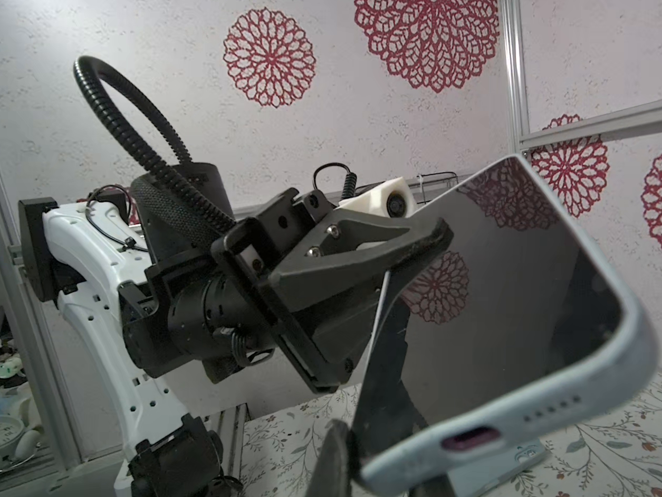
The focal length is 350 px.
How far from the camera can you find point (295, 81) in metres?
0.723

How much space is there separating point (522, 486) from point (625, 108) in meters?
0.602

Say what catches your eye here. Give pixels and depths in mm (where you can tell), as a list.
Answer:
- charging port [473, 439]: 69 mm
- pale blue-grey phone case [571, 397]: 59 mm
- screen [515, 301]

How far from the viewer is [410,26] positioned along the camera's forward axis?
0.748 meters

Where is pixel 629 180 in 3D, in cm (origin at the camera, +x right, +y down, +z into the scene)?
(55.0, -11.7, 57.5)

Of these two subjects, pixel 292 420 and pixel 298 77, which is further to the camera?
pixel 298 77

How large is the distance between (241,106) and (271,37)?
0.448ft

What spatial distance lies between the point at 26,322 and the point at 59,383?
4.49 inches

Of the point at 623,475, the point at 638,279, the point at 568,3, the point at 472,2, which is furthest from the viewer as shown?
the point at 472,2

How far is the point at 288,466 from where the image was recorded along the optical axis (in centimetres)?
56.1

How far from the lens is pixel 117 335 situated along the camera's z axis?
0.437 metres

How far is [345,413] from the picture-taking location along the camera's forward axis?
0.655m

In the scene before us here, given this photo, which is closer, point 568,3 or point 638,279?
point 638,279

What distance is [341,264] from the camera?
16.0 cm

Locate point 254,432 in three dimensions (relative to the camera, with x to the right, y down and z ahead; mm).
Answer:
(-133, 313, 670)

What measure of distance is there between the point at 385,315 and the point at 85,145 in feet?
2.375

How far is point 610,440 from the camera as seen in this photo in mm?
433

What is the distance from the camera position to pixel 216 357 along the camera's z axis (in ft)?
0.781
